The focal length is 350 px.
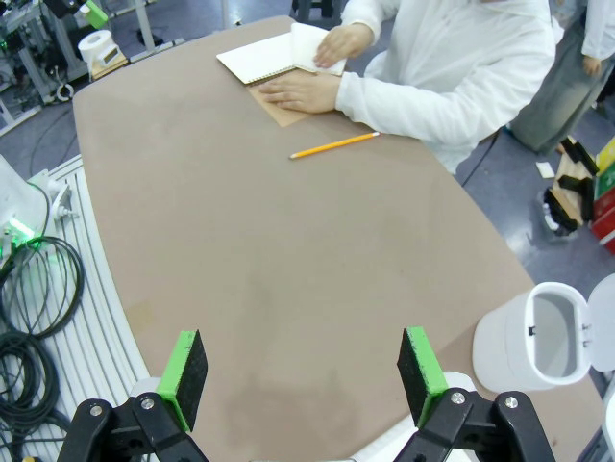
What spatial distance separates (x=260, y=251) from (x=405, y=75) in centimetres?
48.7

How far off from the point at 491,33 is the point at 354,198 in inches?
16.03

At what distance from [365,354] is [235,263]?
0.740 ft

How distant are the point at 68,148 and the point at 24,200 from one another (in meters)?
1.39

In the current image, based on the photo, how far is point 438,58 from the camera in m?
0.59

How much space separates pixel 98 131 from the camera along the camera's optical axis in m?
0.60

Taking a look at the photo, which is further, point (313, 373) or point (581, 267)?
point (581, 267)

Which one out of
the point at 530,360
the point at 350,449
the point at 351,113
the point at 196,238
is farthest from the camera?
the point at 351,113

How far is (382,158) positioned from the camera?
608 millimetres

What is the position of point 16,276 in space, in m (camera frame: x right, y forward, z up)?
(-0.652, 0.581, -0.085)

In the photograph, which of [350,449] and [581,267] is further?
[581,267]

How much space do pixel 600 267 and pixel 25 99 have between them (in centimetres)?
391.5

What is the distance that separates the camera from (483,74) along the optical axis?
1.747 ft

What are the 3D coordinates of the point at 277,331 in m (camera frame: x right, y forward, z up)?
(-0.043, 0.464, -0.126)

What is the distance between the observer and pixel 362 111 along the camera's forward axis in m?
0.60

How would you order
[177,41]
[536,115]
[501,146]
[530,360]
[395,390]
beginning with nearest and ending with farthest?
[530,360], [395,390], [536,115], [501,146], [177,41]

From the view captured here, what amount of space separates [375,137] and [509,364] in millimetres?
453

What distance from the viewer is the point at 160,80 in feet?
2.21

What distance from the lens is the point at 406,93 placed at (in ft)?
1.91

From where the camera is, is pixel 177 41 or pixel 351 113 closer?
pixel 351 113

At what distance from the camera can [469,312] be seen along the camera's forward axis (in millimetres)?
492

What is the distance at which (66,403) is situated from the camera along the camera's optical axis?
1.631 ft

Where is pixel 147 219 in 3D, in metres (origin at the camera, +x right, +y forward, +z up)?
(-0.259, 0.522, 0.030)
